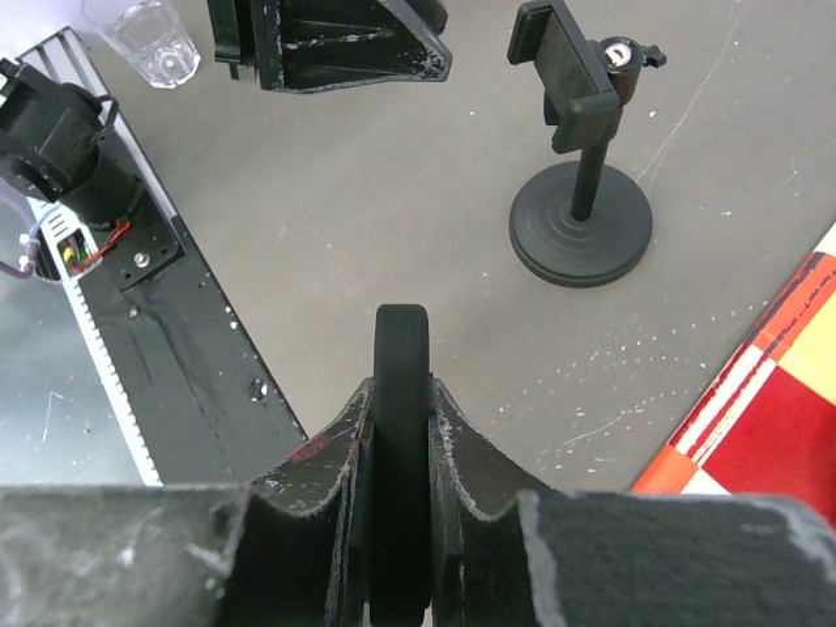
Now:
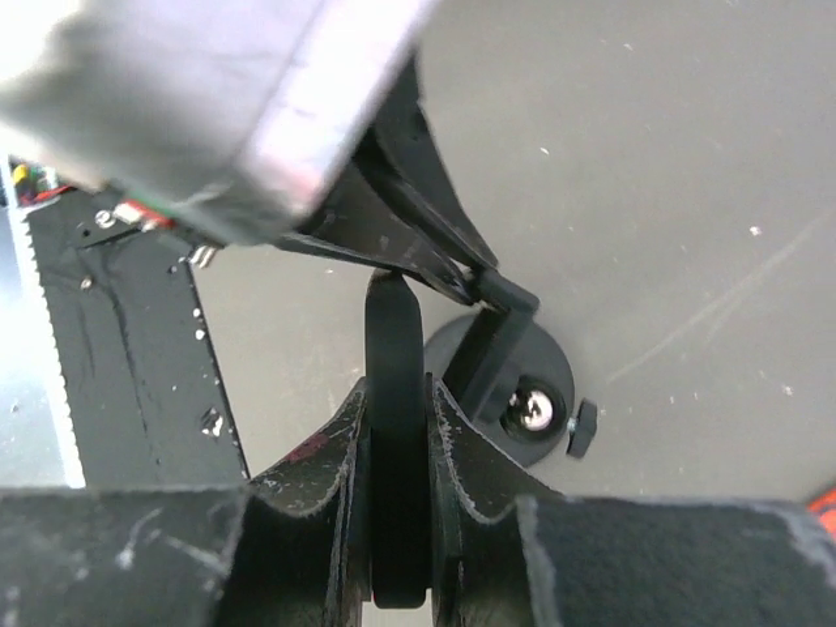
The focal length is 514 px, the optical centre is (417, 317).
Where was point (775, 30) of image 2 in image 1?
out of view
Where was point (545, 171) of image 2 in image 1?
[475, 127]
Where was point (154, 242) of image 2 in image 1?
[185, 267]
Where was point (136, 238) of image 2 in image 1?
[169, 270]
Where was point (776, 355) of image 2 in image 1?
[703, 192]
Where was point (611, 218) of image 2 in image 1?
[537, 141]
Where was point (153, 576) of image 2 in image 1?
on the gripper
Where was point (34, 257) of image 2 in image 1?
[87, 310]
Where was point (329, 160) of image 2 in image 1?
out of view
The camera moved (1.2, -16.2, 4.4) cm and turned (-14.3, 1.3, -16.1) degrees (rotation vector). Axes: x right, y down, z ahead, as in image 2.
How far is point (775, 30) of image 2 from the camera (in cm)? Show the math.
Same point in image 1: out of view, so can't triangulate
Depth by eye ≈ 38.2 cm
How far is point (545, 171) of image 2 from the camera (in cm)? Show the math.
Same point in image 1: (475, 127)
Lens distortion: small
Without the rotation = (475, 127) rotated by (14.3, -1.3, 16.1) degrees = (547, -8)
Shift in y = -8 - 171 = -179 px
Pixels from centre = -8 - 317 = -325 px
Depth = (focal length · move down - pixels from centre · move ahead) / shift = (514 · (-16.2) - (-325) · 4.4) / (-179) = (-8326.8 - (-1430)) / (-179) = -6896.8 / (-179) = 38.5 cm
